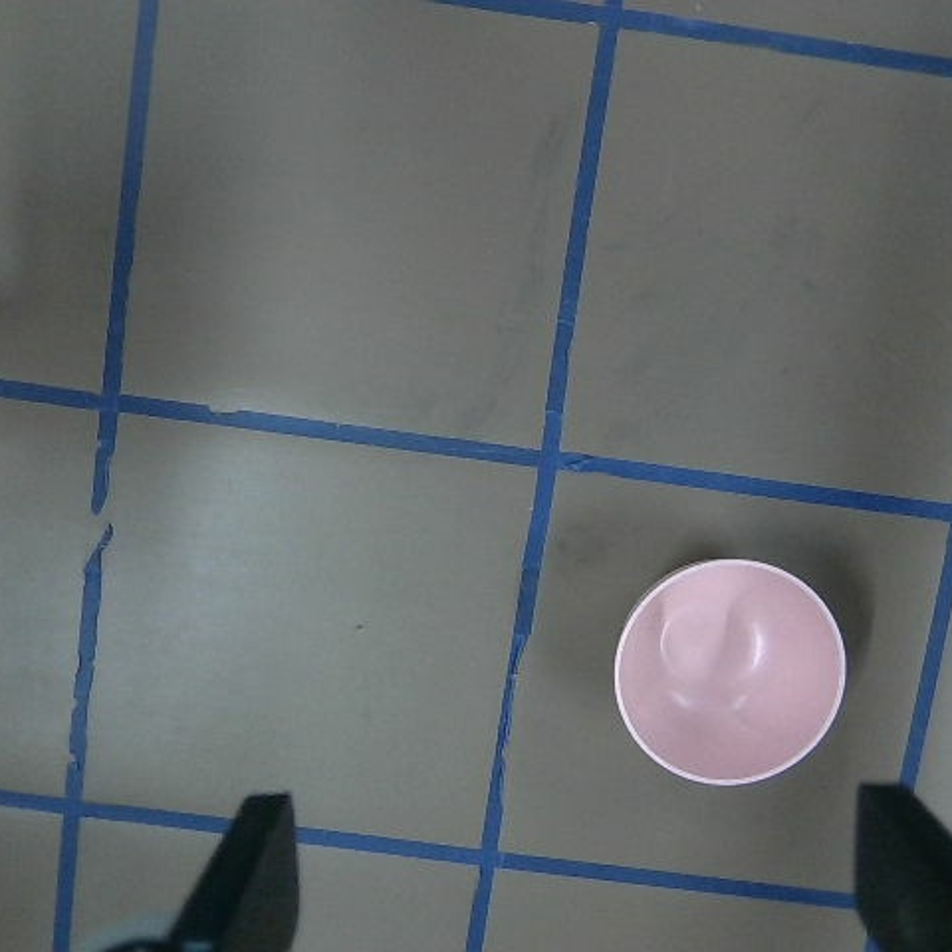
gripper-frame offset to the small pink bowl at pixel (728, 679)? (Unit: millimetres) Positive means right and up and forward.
[114, -95, 359]

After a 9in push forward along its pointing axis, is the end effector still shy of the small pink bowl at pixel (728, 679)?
Yep.

